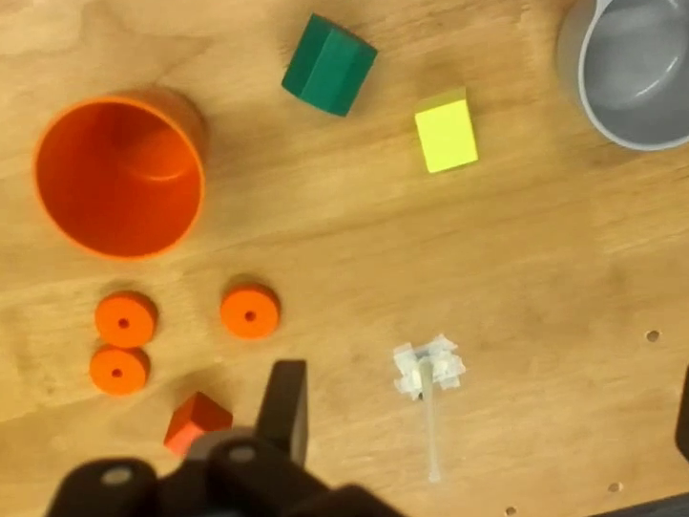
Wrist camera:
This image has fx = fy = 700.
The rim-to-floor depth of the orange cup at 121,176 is 7.9 cm.
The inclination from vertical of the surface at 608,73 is 87 degrees.
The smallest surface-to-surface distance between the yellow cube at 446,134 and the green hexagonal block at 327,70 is 3.3 cm.
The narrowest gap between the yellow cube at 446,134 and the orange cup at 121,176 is 10.7 cm.
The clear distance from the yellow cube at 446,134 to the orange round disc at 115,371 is 21.7 cm.
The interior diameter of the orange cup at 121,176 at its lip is 7.2 cm.
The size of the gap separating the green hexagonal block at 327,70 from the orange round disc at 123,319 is 16.2 cm.
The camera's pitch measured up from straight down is 23 degrees.
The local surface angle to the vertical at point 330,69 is 87 degrees.
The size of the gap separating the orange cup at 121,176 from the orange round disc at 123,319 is 6.3 cm.
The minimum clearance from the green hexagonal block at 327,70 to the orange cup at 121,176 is 4.3 cm.
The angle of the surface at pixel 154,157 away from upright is 88 degrees.
